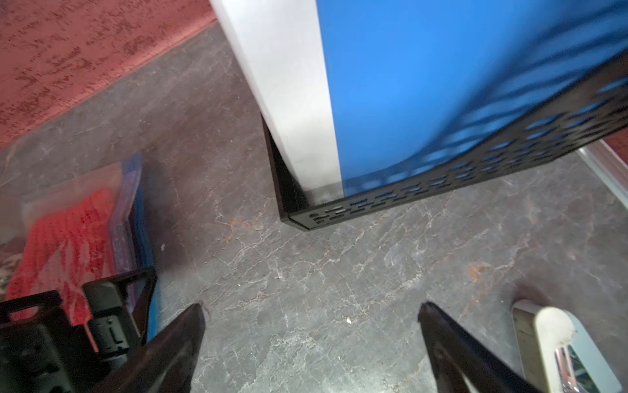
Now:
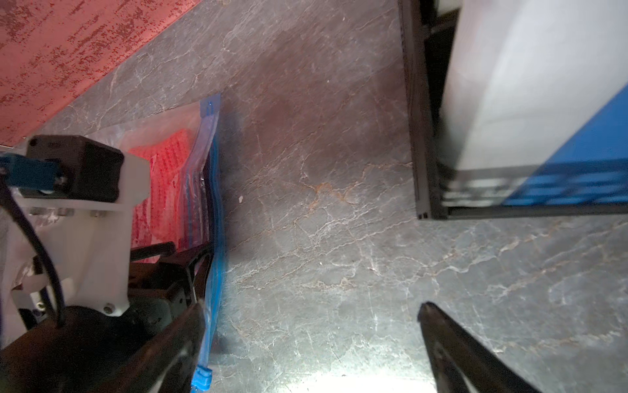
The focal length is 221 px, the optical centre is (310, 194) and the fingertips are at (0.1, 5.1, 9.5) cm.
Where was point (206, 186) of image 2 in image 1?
[134, 233]
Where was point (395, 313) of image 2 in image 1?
[299, 307]
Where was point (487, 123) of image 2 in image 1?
[296, 160]
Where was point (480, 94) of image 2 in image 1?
[282, 146]
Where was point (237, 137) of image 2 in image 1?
[157, 193]
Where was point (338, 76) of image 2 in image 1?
[238, 137]
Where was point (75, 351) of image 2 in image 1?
out of view
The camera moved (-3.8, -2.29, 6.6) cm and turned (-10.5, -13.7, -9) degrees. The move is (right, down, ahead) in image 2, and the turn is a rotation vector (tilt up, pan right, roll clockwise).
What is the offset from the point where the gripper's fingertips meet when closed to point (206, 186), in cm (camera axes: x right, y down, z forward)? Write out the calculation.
Same point in image 1: (134, 233)
Lens distortion: small, but non-square pixels can throw off triangulation
Estimated depth ≈ 25.9 cm
Right of the camera = (x - centre x) × depth / focal length = (206 - 310) × 25.9 / 221 = -12.2 cm
Down from the camera = (y - centre y) × depth / focal length = (186 - 194) × 25.9 / 221 = -0.9 cm
Offset = (right, down, depth) - fingertips = (-12.2, -0.9, 25.9) - (0.1, 5.1, 9.5) = (-12.3, -6.0, 16.4) cm
Between the fingers? no
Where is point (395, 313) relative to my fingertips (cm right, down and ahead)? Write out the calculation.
Same point in image 1: (299, 307)
Lens distortion: small
Corrected for the turn = (299, 307) rotated by (10.5, 13.7, 9) degrees = (338, 262)
Disparity in x = 338 - 395 = -57 px
Pixels from centre = 338 - 310 = 28 px
Depth = (focal length × move right - pixels from centre × move ahead) / disparity = (221 × (-3.8) - 28 × 6.6) / (-57) = (-839.8 - 184.8) / (-57) = -1024.6 / (-57) = 18.0 cm
Right of the camera ≈ 6.9 cm
Down from the camera ≈ 9.2 cm
Offset = (right, down, depth) - fingertips = (6.9, 9.2, 18.0) - (0.1, 5.1, 9.5) = (6.8, 4.1, 8.5) cm
Between the fingers? no
